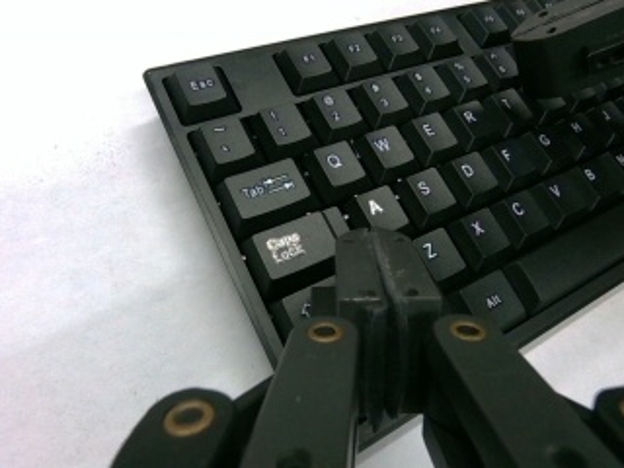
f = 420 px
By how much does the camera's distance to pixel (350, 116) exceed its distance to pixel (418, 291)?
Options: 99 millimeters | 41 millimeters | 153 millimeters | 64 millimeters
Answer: 64 millimeters
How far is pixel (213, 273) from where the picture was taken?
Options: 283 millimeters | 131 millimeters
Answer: 131 millimeters
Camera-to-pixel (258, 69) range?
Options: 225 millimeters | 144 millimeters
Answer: 144 millimeters
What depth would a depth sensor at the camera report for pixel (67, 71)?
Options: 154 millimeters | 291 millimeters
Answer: 154 millimeters
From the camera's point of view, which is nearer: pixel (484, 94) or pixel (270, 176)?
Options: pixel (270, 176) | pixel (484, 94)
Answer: pixel (270, 176)
